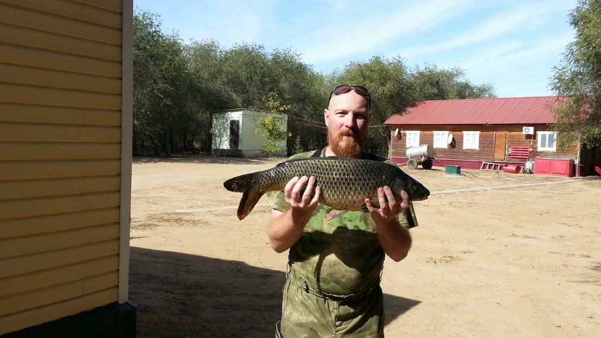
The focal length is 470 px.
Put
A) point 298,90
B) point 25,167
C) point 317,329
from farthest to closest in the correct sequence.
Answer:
point 298,90 > point 25,167 > point 317,329

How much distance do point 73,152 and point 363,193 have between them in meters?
3.08

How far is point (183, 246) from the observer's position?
30.4 ft

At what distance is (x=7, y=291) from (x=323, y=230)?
113 inches

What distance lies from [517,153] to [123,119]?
3450 cm

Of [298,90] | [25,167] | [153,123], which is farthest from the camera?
[298,90]

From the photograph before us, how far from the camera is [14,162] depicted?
3835 mm

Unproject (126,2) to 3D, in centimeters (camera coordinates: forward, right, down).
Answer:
(469, -175, -168)

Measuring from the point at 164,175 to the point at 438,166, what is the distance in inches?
919

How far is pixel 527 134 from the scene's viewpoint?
33646mm

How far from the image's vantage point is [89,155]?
4402 millimetres

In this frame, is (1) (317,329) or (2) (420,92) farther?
(2) (420,92)

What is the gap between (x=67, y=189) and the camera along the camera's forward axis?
4219 mm

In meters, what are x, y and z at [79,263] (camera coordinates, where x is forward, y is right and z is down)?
(4.35, -2.05, 0.88)

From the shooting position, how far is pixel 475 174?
100 feet

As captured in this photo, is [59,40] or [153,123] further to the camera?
[153,123]

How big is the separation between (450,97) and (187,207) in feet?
161

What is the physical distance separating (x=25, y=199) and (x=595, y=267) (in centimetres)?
930

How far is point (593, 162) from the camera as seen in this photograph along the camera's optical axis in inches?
1309

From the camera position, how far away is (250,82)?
145ft

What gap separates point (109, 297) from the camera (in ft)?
15.4

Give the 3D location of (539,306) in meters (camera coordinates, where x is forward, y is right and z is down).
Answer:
(6.67, 3.41, 1.96)

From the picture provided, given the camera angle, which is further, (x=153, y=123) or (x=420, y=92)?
(x=420, y=92)
